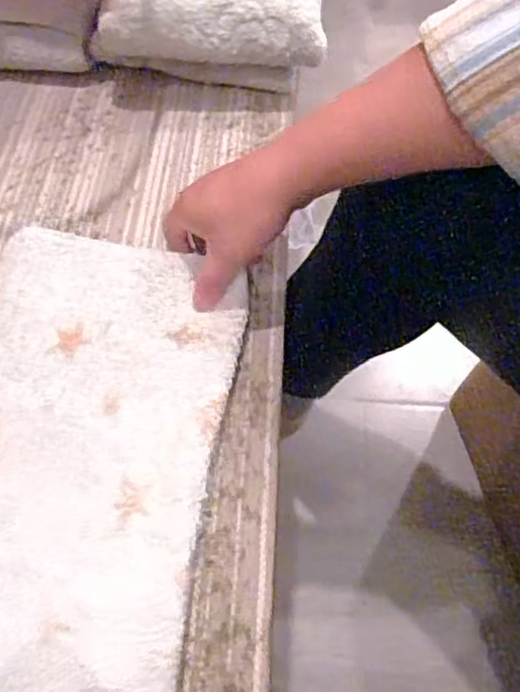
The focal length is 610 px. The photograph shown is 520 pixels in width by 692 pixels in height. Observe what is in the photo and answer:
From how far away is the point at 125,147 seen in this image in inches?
18.76

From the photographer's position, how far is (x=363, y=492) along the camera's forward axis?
78.9cm

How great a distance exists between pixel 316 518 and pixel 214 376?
447 millimetres

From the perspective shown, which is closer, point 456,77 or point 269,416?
point 456,77

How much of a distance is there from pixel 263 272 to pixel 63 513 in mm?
201

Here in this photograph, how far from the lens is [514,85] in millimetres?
271

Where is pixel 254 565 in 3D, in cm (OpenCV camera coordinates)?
(-0.4, 11.4, 34.5)

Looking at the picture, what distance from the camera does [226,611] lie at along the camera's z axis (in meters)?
0.336

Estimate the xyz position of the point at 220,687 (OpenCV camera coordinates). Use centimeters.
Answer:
(-2.0, 16.3, 32.2)

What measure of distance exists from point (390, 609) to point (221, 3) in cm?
64.3

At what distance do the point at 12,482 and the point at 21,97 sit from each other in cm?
33.3

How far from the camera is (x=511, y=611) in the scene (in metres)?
0.722

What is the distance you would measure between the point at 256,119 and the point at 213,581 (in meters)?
0.352

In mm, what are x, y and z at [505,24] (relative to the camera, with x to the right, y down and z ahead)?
(114, -151, 269)

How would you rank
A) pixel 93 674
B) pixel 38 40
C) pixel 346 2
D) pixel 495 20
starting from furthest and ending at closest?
pixel 346 2
pixel 38 40
pixel 93 674
pixel 495 20

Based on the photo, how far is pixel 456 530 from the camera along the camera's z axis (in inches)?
30.07

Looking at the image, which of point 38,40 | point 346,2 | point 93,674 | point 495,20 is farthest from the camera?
point 346,2

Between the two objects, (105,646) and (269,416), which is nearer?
(105,646)

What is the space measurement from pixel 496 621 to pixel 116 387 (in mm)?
564

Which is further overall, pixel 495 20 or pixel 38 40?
pixel 38 40

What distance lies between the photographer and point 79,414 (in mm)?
359

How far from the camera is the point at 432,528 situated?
2.505 ft

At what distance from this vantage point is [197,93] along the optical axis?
20.04 inches
